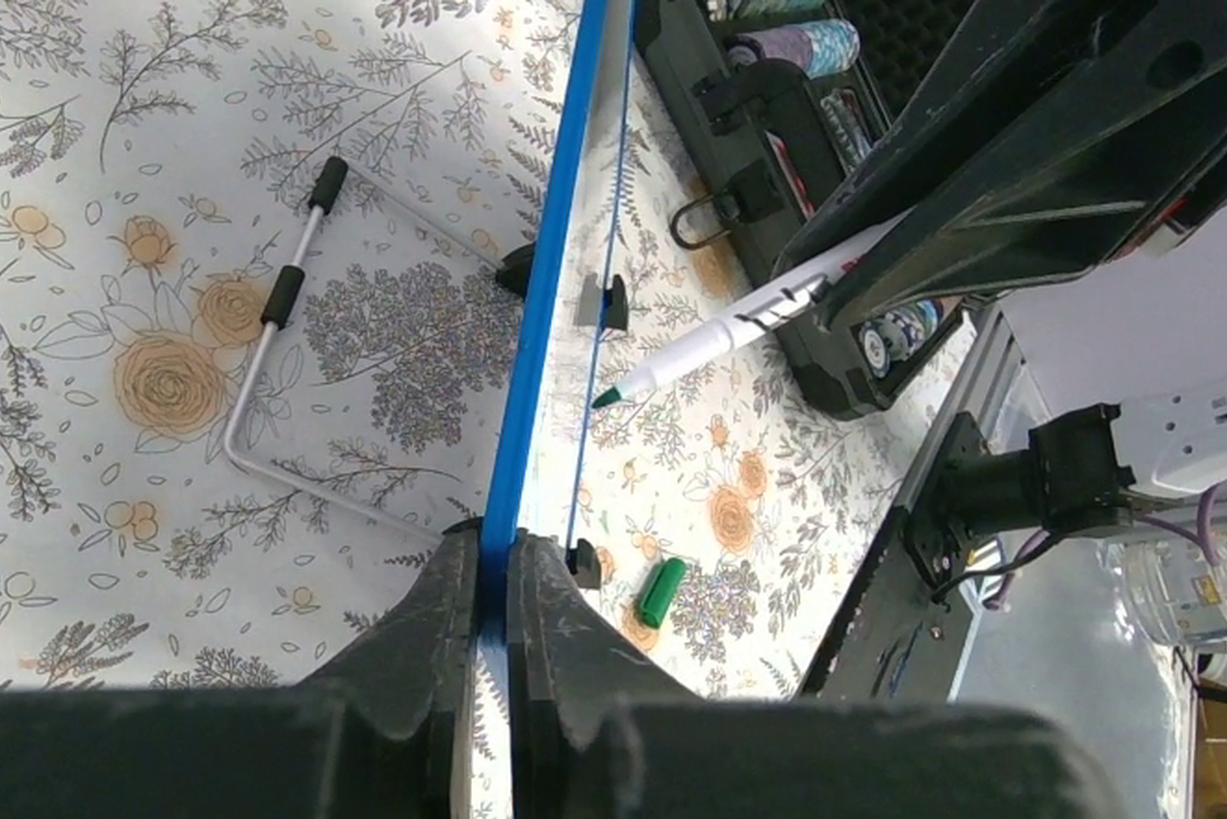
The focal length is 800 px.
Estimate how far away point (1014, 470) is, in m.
0.62
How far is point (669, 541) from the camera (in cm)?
44.4
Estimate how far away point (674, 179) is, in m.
0.53
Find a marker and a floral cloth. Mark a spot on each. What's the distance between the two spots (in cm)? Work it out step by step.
Marker: at (786, 296), depth ≈ 18.7 cm
Floral cloth: at (21, 168), depth ≈ 27.7 cm
Offset in the image plane ≈ 24.5 cm
Depth offset = 27.7 − 18.7 = 9.0 cm
Straight-line distance = √(offset in the image plane² + depth offset²) = √(24.5² + 9.0²) = 26.1 cm
